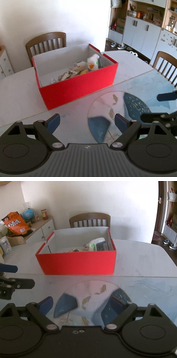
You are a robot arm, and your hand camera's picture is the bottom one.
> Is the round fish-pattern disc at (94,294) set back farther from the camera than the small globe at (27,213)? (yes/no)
No.
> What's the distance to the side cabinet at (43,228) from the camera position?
Approx. 92.9 cm.
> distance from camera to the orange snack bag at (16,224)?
Approx. 58.8 cm.
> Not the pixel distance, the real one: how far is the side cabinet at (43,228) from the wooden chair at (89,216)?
Approx. 52.1 cm.
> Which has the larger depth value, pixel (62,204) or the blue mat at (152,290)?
Pixel (62,204).
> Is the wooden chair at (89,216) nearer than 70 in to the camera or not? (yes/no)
Yes.
